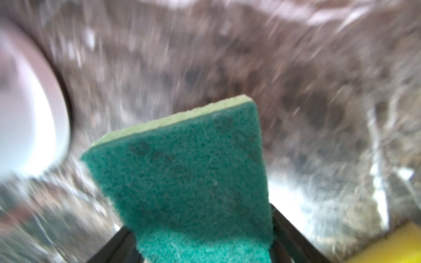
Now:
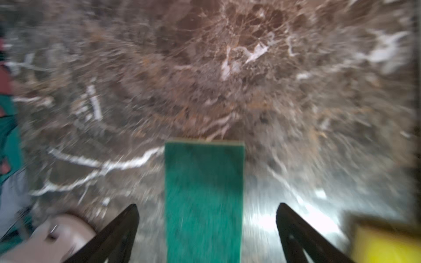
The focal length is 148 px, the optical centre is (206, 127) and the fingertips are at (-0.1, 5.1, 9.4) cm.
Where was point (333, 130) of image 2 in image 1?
out of view
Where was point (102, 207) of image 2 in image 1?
[83, 48]
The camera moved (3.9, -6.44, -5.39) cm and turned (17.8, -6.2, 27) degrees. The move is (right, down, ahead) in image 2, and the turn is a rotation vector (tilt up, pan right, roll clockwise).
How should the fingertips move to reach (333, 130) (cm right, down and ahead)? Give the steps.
Match in image 1: out of view, so can't triangulate
Estimated depth ≈ 11.5 cm
Right of the camera = (x - centre x) * depth / focal length = (333 - 206) * 11.5 / 148 = 9.9 cm
Down from the camera = (y - centre y) * depth / focal length = (130 - 127) * 11.5 / 148 = 0.2 cm
From the fingertips = (right, down, depth) - fingertips = (9.9, 0.2, 11.5) - (-0.1, 5.1, 9.4) = (10.0, -4.9, 2.1) cm
Would the fingertips close on that exact spot? no
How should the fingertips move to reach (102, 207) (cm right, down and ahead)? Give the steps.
Match in image 1: (83, 48)
Lens distortion: small, but non-square pixels can throw off triangulation
Estimated depth ≈ 17.5 cm
Right of the camera ≈ -12.3 cm
Down from the camera ≈ 8.9 cm
From the fingertips = (right, down, depth) - fingertips = (-12.3, 8.9, 17.5) - (-0.1, 5.1, 9.4) = (-12.2, 3.8, 8.1) cm
Would the fingertips close on that exact spot? no
